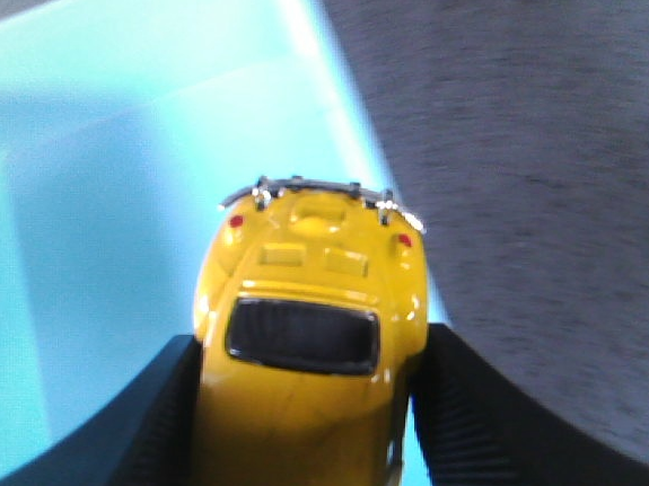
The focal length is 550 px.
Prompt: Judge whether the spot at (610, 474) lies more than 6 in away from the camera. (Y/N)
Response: N

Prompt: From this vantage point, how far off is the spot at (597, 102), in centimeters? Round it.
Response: That's 32 cm.

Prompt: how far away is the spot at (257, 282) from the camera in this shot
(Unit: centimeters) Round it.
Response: Maybe 10 cm.

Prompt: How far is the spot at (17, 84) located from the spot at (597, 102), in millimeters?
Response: Best guess: 328 mm.

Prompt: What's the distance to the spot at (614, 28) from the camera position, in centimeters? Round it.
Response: Around 33 cm.

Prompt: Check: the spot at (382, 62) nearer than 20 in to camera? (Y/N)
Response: Y

